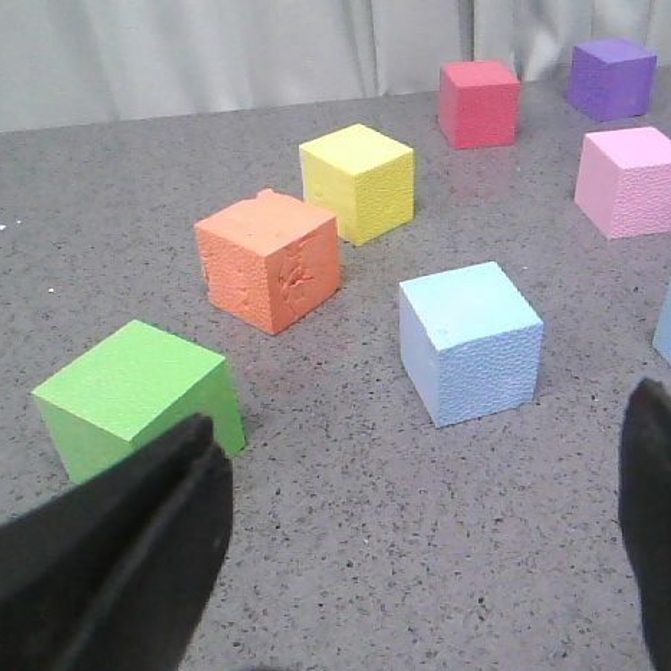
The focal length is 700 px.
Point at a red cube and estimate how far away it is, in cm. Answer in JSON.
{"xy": [479, 92], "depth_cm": 62.8}
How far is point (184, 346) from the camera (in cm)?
34.0
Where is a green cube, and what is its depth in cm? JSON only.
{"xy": [144, 380], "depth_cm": 32.2}
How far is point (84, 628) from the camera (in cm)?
7.2
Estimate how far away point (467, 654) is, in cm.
28.9
